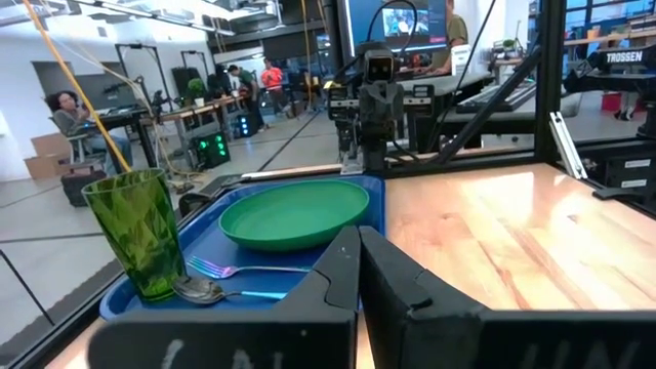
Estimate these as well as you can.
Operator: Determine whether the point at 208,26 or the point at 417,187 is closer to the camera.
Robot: the point at 417,187
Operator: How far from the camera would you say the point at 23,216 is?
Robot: 13.1 feet
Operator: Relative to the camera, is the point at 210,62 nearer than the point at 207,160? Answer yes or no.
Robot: no
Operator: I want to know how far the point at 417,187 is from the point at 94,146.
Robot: 16.8 feet
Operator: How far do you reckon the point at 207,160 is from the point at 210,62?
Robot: 6.4 feet
